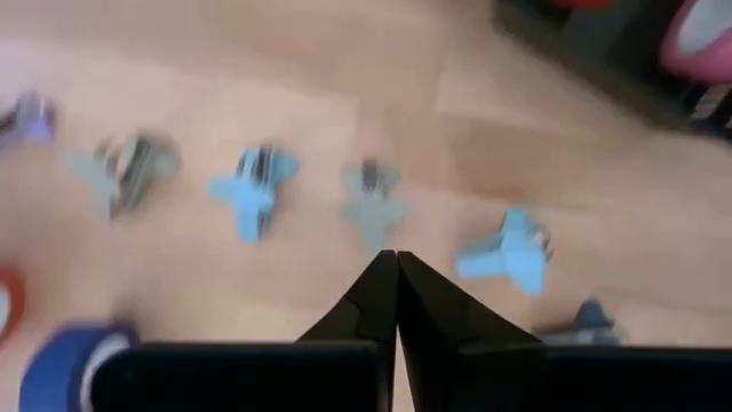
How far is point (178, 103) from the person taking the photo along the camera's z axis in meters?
0.233

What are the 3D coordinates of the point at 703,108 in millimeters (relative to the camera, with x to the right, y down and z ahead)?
(204, -59, 220)

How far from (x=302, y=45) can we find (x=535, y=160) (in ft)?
0.533

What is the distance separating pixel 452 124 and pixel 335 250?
0.108m

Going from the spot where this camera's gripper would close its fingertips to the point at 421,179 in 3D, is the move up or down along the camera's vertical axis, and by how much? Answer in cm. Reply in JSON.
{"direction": "up", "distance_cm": 3.6}

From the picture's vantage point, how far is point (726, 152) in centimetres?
23.2

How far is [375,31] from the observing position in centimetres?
22.7

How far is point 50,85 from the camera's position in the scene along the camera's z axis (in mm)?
233

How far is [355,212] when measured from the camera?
237mm

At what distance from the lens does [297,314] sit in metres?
0.243

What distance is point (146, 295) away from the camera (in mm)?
244

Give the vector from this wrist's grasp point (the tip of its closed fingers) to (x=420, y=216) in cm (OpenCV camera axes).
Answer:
(2.5, -1.2, 12.8)

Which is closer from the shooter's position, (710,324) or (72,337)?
(72,337)

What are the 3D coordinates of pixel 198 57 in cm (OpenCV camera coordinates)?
(-10.3, -9.2, 23.0)

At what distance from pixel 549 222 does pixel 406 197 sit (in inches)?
3.66

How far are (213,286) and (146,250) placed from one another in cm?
4.9

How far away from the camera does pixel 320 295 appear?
24.2cm

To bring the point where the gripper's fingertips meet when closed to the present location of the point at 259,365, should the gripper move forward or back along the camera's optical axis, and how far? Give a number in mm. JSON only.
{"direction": "back", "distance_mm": 76}

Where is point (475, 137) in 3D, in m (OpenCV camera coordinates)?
(0.070, -0.043, 0.232)

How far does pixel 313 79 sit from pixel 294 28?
3.3cm

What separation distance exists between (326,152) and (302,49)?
6.5cm

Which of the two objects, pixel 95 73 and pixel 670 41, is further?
pixel 95 73

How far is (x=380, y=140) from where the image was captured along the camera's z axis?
0.233 metres

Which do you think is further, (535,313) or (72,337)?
(535,313)

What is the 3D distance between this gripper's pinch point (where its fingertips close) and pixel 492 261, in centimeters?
11.6
